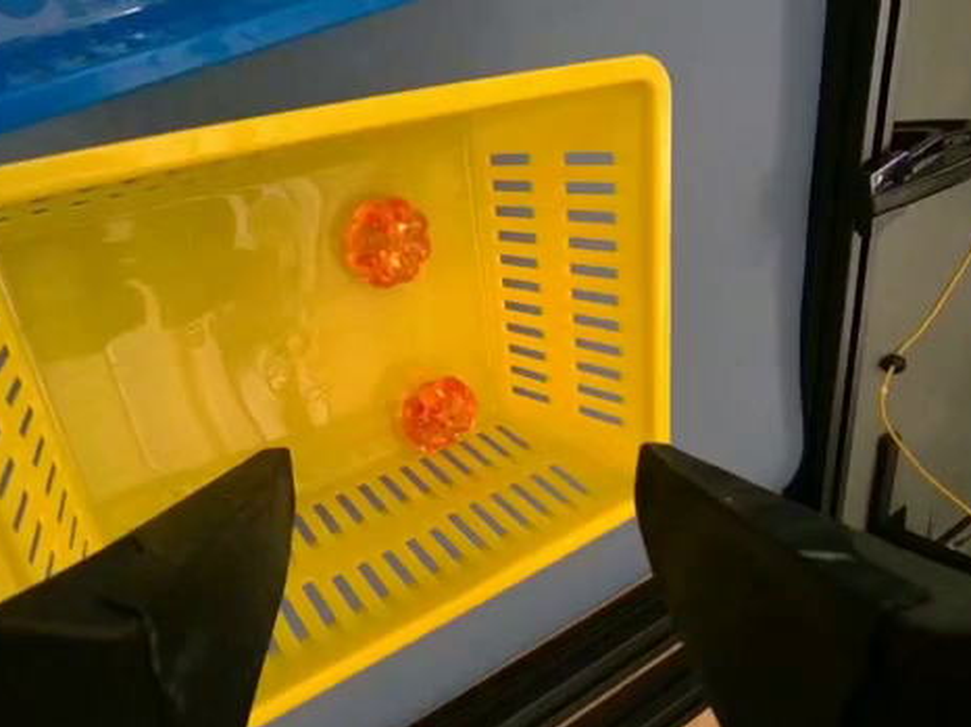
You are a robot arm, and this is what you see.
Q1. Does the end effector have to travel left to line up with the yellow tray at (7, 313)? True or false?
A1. true

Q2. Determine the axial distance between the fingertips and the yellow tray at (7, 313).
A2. about 4.1 cm

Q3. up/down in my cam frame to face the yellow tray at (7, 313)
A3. up

